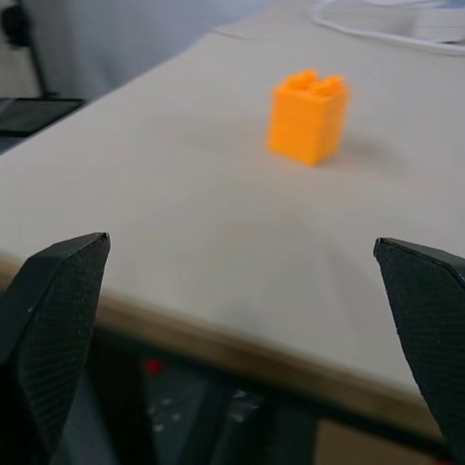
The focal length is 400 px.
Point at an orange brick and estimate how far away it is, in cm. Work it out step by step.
Position in the image: (307, 115)
Endpoints: (298, 161), (315, 70)
Size in the image = √((315 - 298)² + (161 - 70)²) = 93 px
Physical size ≈ 5.5 cm
Distance from the camera = focal length · physical size / size in the image = 400 · 5.5 / 93 = 23.7 cm
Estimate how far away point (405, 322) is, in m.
0.089
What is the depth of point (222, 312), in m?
0.156
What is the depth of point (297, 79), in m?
0.232
